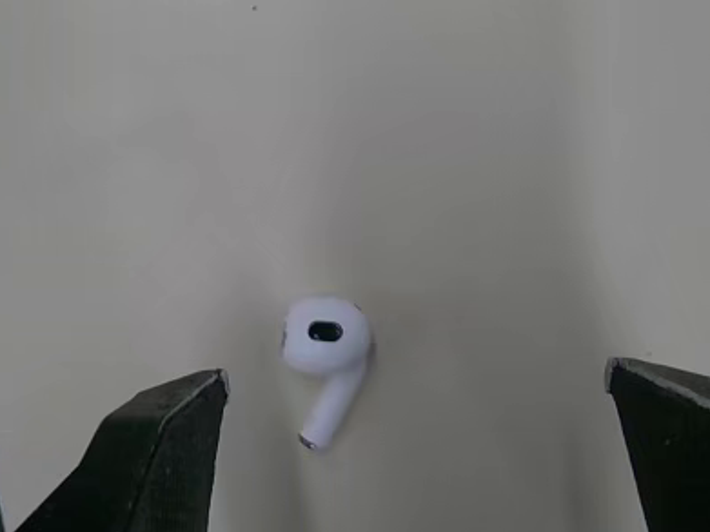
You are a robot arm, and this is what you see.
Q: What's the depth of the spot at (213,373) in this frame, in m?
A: 0.101 meters.
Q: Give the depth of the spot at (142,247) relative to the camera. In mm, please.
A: 137 millimeters.
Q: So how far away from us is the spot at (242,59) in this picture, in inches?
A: 5.3 inches.
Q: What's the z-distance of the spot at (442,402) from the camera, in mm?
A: 141 millimeters.
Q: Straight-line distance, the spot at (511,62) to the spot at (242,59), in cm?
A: 5.1 centimeters.
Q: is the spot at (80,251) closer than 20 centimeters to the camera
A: Yes.
